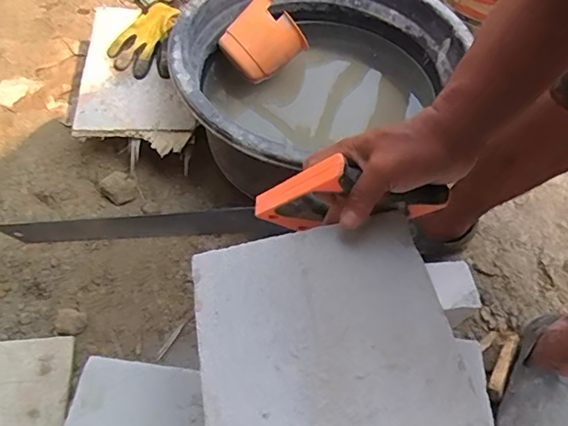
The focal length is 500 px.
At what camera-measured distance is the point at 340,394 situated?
0.374m

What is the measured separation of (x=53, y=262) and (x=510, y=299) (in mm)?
787

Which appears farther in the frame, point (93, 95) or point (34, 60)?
point (34, 60)

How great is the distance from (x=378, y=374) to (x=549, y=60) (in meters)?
0.264

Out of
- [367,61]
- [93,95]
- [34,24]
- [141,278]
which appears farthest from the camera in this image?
[34,24]

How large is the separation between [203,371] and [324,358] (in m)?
0.097

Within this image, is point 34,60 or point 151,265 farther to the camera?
point 34,60

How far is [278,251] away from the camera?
45.4cm

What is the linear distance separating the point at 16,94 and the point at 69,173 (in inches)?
9.88

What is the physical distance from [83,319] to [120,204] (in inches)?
9.05

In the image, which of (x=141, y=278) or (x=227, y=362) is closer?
(x=227, y=362)

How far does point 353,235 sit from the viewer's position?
0.451m

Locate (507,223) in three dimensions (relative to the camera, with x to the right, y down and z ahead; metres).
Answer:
(0.421, 0.021, 0.985)

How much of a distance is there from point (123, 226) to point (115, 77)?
50.1cm

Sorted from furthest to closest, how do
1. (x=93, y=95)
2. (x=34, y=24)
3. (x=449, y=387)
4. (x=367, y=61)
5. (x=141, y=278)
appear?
(x=34, y=24) > (x=367, y=61) > (x=93, y=95) > (x=141, y=278) > (x=449, y=387)

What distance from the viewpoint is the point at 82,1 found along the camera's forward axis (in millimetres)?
1240

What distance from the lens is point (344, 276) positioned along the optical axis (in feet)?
1.411

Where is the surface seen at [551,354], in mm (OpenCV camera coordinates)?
(376, 199, 739)

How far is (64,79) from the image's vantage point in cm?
108.2

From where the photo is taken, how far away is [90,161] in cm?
96.0

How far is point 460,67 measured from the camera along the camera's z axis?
1.294ft

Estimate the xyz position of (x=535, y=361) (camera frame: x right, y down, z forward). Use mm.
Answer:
(363, 216, 758)

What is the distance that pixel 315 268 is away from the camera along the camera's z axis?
1.434ft
